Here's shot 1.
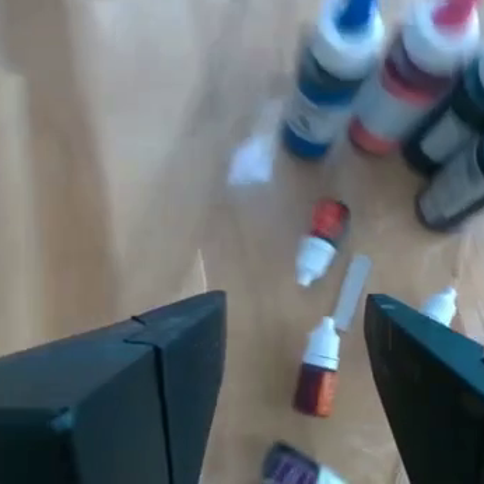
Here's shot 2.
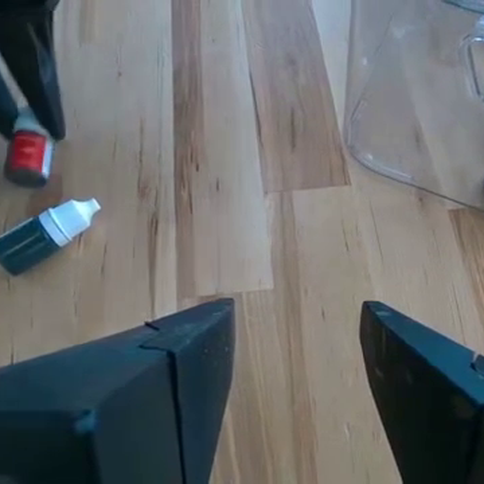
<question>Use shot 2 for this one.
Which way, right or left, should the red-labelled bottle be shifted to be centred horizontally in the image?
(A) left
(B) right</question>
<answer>B</answer>
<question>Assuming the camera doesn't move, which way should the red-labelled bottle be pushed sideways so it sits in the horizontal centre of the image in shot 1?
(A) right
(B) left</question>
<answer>B</answer>
